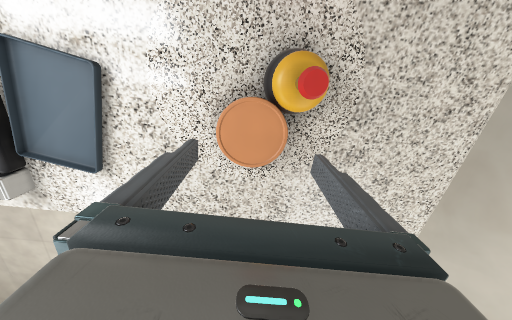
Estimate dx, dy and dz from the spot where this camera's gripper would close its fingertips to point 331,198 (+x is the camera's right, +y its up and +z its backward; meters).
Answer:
(0.064, -0.036, 0.051)

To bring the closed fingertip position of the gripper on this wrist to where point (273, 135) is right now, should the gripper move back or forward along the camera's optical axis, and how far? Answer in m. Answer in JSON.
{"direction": "forward", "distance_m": 0.087}

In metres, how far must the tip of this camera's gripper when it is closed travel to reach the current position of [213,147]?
0.166

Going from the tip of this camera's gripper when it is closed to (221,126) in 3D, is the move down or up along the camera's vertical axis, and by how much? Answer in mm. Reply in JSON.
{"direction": "up", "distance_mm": 49}

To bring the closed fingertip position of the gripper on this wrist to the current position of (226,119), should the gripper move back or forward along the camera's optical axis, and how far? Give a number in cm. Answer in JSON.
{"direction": "forward", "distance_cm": 7.7}

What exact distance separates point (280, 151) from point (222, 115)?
0.355ft

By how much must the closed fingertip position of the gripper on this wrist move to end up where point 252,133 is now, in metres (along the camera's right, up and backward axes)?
(-0.006, 0.039, -0.085)

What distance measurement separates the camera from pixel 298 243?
69mm

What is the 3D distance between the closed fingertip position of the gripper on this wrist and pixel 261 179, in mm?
176

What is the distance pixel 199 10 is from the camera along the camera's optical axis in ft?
0.889

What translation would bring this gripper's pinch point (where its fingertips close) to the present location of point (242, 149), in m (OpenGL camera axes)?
(-0.023, 0.014, -0.096)

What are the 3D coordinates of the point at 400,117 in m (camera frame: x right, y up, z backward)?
(0.258, 0.076, -0.331)

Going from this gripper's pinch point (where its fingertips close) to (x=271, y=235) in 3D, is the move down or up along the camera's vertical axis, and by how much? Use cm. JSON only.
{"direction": "down", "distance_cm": 3.2}

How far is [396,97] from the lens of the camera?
0.318 metres

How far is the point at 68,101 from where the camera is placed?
31.7cm

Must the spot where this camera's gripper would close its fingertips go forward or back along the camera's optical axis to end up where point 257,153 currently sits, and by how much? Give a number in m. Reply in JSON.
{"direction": "forward", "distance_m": 0.098}

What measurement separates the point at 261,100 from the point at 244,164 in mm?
107

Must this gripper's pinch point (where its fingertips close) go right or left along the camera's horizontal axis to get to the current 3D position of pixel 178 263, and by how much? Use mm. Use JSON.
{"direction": "left", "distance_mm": 23}

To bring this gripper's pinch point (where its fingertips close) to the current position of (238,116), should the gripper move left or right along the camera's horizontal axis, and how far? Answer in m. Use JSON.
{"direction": "left", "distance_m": 0.027}

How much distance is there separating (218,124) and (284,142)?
10.8 centimetres
